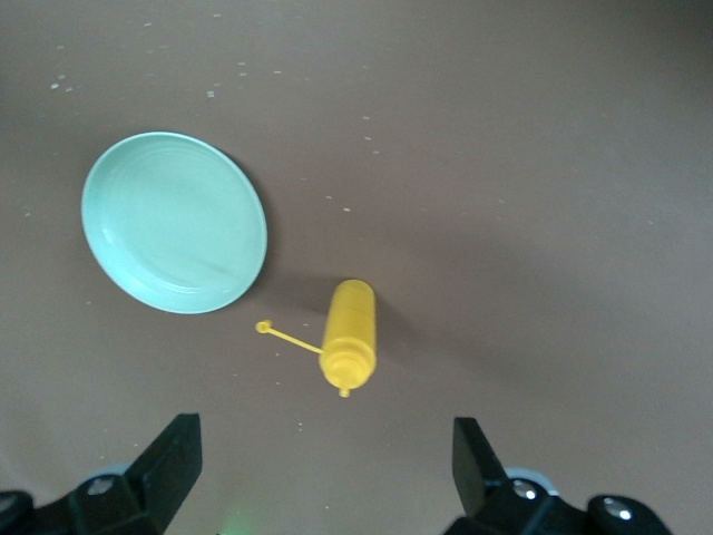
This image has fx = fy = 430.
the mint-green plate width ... 19.8 centimeters
